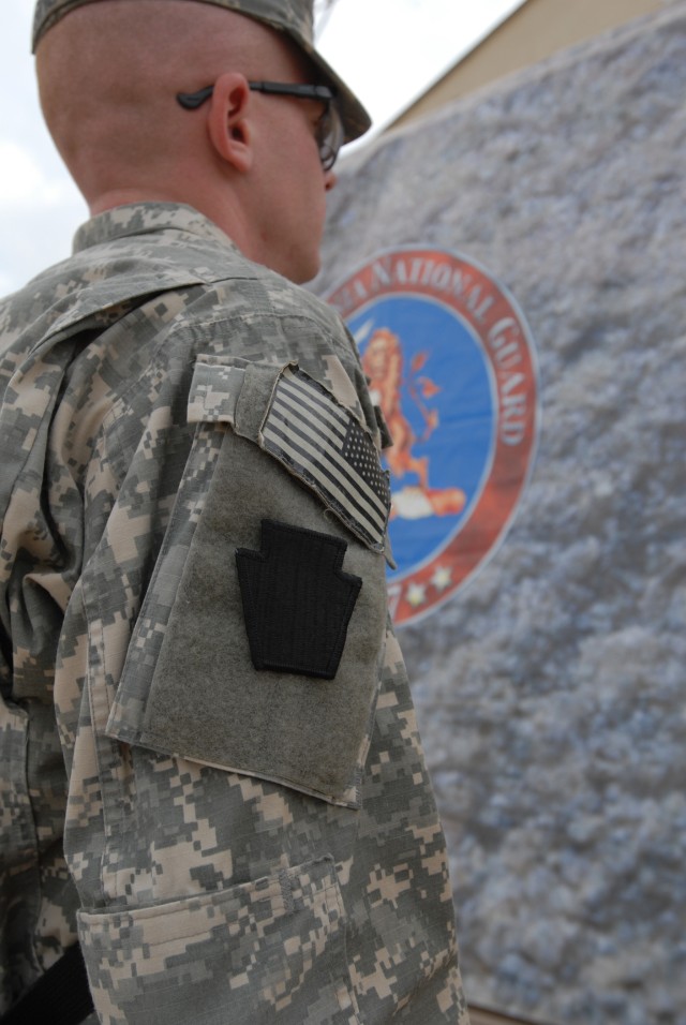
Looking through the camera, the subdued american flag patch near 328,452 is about 61.4cm away.
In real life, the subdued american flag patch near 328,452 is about 8.6cm long.
